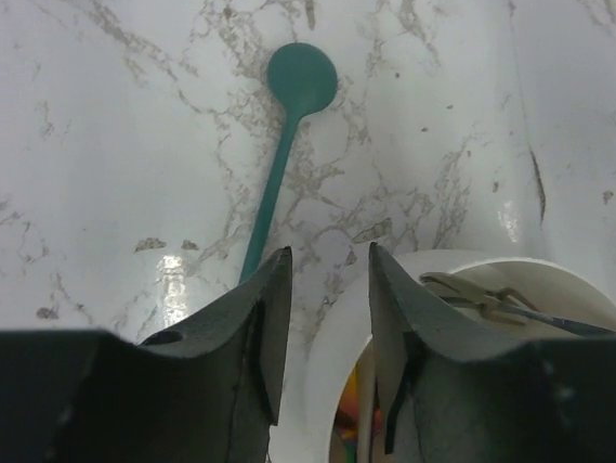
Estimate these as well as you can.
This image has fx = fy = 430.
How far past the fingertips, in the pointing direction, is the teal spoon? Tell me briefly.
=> About 13.1 cm, forward only.
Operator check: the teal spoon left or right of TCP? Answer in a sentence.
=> The answer is left.
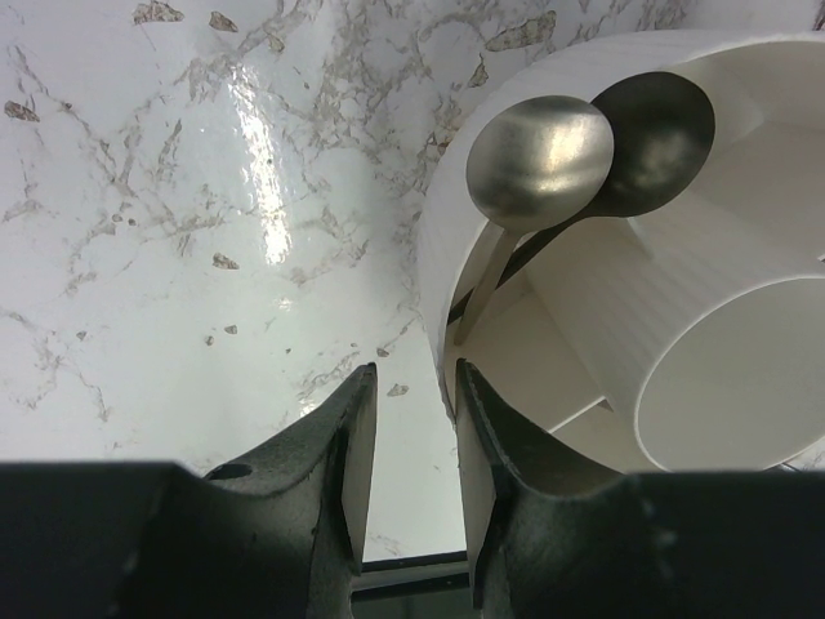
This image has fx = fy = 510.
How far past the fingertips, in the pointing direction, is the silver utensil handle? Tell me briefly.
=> About 1.5 cm, forward only.
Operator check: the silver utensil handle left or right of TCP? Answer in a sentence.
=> The answer is right.
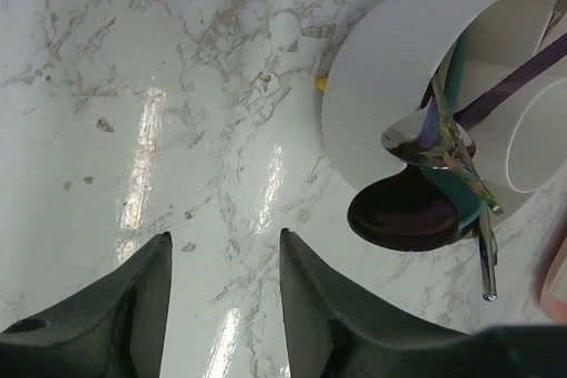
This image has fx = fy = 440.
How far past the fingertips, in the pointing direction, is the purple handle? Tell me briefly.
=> About 6.8 cm, forward only.
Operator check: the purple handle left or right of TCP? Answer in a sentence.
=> The answer is right.
